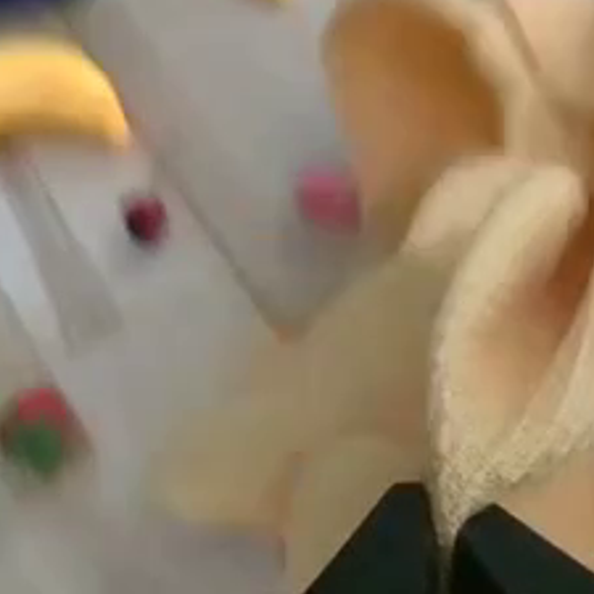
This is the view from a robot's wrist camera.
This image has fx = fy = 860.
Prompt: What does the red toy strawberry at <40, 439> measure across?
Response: roughly 3.6 centimeters

